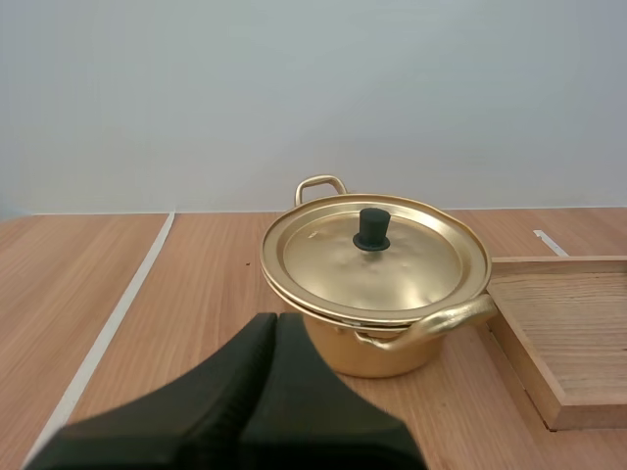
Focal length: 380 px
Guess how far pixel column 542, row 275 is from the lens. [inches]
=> That's 14.4 in.
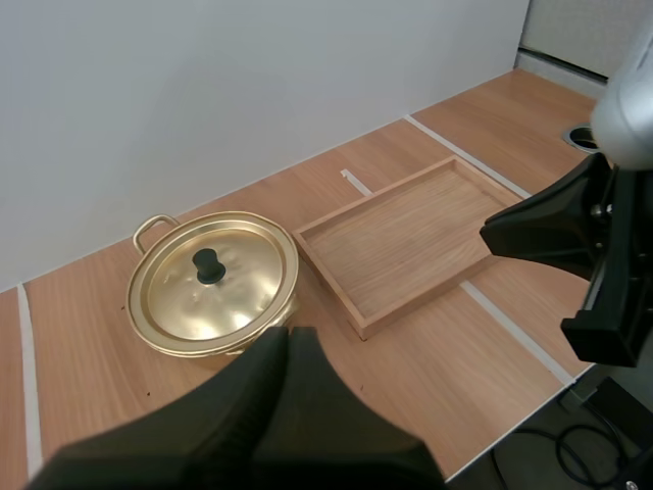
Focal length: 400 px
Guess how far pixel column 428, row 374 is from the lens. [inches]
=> That's 14.9 in.
